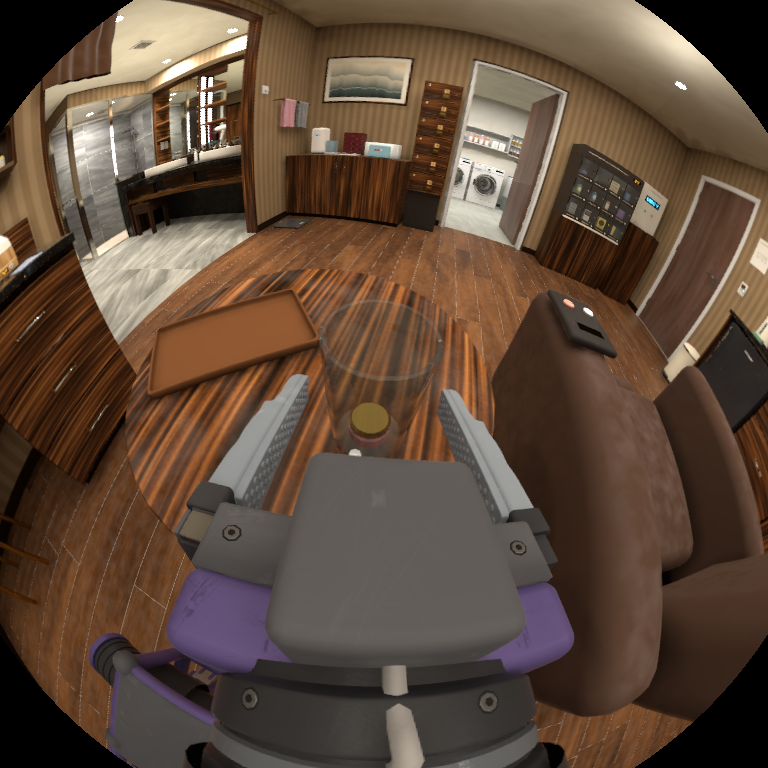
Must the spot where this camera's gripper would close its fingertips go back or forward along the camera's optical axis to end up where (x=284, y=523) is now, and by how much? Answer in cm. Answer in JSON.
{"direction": "back", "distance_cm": 11.3}

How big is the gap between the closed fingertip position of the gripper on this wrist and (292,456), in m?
0.094

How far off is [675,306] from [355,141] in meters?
3.708

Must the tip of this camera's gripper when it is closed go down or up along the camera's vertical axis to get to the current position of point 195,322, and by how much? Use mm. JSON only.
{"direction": "up", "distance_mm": 86}

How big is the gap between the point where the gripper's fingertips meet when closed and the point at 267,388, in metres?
0.132

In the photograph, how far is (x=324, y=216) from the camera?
2486 millimetres

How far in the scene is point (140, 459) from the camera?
0.176 m

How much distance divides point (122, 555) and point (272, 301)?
98.7cm

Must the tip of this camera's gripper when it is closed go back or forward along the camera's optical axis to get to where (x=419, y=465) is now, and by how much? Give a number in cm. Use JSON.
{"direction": "back", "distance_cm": 12.0}

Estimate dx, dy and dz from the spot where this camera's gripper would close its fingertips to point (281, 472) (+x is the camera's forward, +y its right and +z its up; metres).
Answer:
(0.029, -0.074, -0.062)

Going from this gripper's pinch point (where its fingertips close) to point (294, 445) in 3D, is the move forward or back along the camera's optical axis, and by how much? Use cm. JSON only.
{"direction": "forward", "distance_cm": 4.6}

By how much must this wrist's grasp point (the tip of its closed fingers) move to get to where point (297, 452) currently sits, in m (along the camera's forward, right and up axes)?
(0.042, -0.064, -0.049)

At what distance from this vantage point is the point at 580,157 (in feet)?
4.847

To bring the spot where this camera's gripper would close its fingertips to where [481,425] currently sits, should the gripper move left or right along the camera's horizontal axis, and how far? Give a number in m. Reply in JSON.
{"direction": "right", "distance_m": 0.054}

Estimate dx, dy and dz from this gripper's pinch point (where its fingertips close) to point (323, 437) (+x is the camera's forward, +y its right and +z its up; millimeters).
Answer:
(55, -44, -38)

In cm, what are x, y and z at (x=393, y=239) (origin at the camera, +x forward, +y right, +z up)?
(219.8, 8.3, 126.7)

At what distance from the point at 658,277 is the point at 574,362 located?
344.9cm

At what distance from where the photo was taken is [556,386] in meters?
0.374

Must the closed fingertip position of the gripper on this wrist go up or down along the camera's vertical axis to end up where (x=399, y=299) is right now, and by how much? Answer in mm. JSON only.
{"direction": "up", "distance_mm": 125}

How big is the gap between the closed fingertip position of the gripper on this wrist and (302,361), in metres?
0.136
